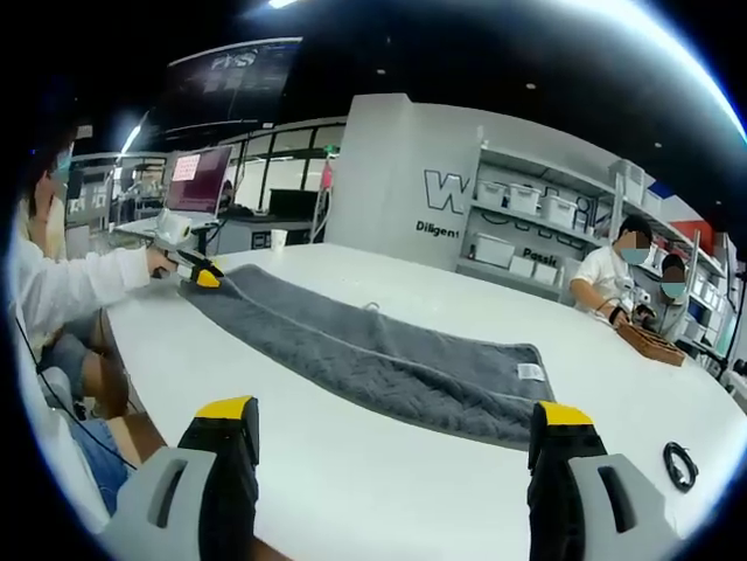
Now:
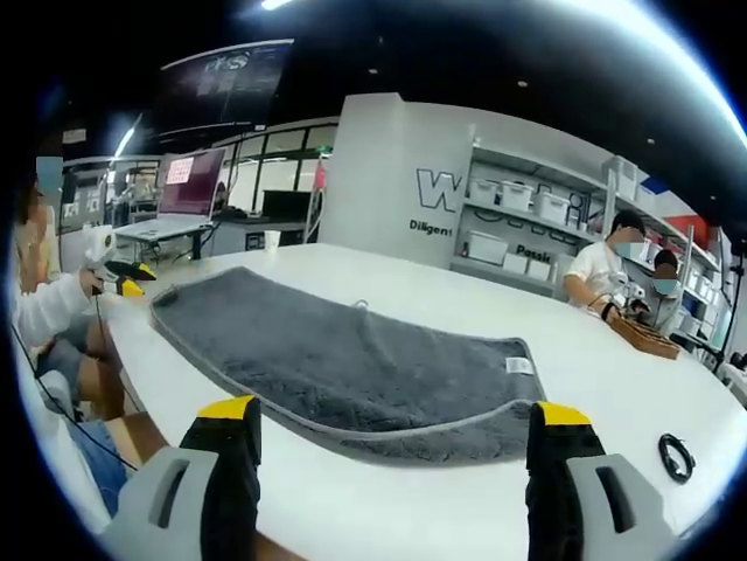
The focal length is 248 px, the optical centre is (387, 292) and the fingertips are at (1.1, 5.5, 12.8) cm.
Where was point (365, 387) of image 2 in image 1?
[376, 389]
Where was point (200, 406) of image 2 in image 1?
[198, 405]
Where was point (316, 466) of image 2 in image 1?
[322, 465]
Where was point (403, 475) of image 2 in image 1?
[405, 473]
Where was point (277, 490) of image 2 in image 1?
[281, 489]
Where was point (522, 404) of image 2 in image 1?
[532, 409]
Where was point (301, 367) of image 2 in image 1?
[311, 368]
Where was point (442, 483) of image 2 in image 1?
[448, 484]
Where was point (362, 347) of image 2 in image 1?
[374, 350]
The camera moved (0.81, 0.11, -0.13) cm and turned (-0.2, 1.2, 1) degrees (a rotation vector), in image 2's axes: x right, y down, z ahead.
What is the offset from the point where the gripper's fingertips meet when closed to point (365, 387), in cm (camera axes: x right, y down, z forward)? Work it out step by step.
Match in image 1: (376, 389)
Lens distortion: small
With the camera's turn undone = (376, 389) rotated by (0.2, -1.2, -1) degrees = (372, 388)
Disparity in x = 372 − 365 = 7 px, too small to triangulate
Estimated depth ≈ 27.8 cm
Right of the camera ≈ -2.5 cm
Down from the camera ≈ 11.3 cm
Offset = (right, down, depth) − fingertips = (-2.5, 11.3, 27.8) − (1.1, 5.5, 12.8) = (-3.6, 5.8, 15.0) cm
Would the fingertips close on that exact spot? no
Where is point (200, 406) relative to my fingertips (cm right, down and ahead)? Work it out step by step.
Match in image 1: (198, 405)
Lens distortion: too large to triangulate
Estimated depth ≈ 18.5 cm
Right of the camera ≈ -19.7 cm
Down from the camera ≈ 12.0 cm
Offset = (right, down, depth) − fingertips = (-19.7, 12.0, 18.5) − (1.1, 5.5, 12.8) = (-20.8, 6.5, 5.7) cm
Would the fingertips close on that exact spot? no
